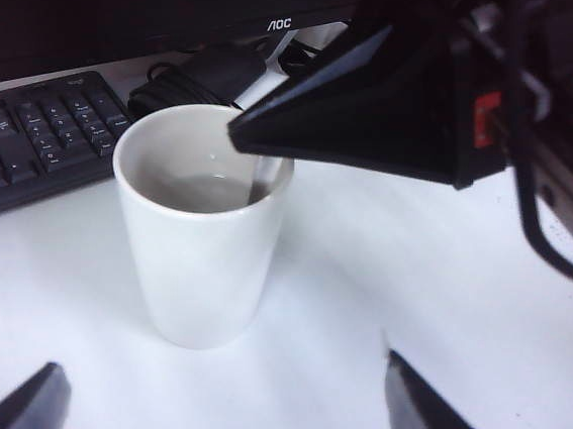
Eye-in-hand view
(1) In the left-right direction, how far is the black keyboard at x=15, y=145 from the fingers, in cm?
Solution: left 17.6 cm
(2) how far forward must the claw go to be level with the black keyboard at x=15, y=145
Give it in cm.
Solution: 24.2 cm
